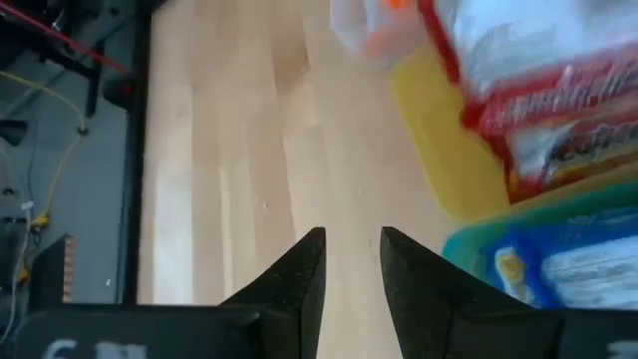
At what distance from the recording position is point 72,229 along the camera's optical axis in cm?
224.0

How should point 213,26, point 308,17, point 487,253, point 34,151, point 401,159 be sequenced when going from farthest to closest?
point 34,151 → point 213,26 → point 308,17 → point 401,159 → point 487,253

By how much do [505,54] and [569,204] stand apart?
85 mm

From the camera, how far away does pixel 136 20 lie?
0.572m

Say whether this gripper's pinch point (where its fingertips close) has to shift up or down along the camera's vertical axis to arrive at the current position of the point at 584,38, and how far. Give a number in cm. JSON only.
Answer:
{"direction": "up", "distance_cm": 8.0}

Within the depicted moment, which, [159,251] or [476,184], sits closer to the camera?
[476,184]

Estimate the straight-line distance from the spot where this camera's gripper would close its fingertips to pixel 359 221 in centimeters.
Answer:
18.1

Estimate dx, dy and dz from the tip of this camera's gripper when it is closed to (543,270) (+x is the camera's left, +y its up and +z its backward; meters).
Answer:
(-0.103, -0.026, -0.054)

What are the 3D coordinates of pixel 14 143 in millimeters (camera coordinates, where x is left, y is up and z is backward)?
(3058, 399, -3178)

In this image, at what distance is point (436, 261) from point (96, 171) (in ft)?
9.085

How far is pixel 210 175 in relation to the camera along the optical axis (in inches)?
15.70

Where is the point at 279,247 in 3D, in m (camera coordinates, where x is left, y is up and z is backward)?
(0.042, -0.064, -0.322)

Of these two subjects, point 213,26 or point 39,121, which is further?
point 39,121

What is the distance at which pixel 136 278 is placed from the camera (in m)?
0.414

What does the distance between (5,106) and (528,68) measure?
15.278 feet

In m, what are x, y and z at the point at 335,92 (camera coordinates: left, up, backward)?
(-0.014, 0.096, -0.340)

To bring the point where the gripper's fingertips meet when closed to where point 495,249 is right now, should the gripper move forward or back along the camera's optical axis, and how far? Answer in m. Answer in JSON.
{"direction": "forward", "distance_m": 0.070}

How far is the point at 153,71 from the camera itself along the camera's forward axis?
1.755ft

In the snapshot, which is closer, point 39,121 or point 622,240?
point 622,240

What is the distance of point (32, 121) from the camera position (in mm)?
3172

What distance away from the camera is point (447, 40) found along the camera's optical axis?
0.603 ft

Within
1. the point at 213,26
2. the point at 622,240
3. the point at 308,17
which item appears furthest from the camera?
the point at 213,26

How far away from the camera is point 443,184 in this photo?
0.253m

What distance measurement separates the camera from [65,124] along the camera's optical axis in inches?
109.97

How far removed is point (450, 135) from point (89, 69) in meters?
3.273

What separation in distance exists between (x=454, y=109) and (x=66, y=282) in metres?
2.659

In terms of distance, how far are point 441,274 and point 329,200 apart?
238mm
